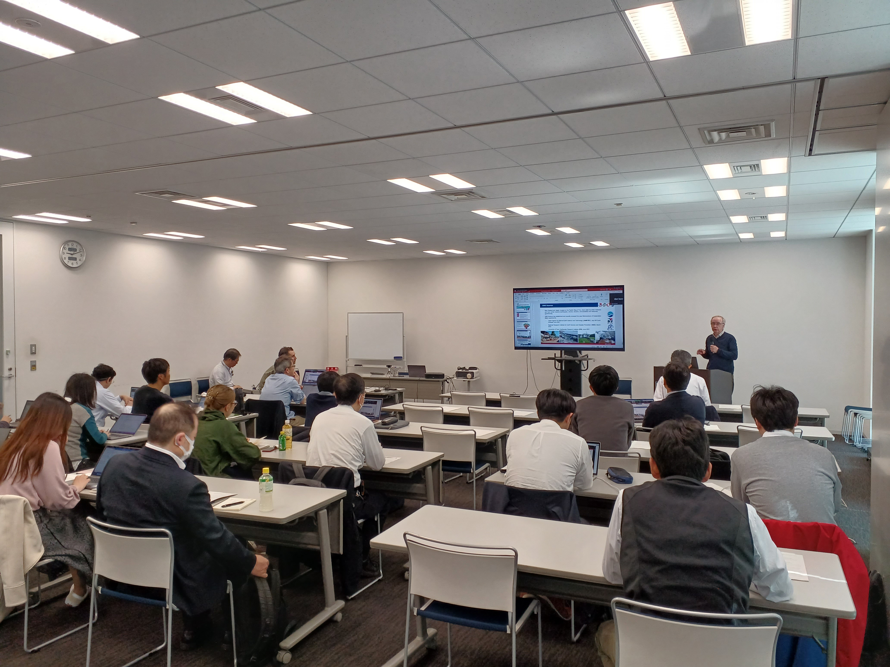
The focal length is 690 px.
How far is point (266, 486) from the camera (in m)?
3.408
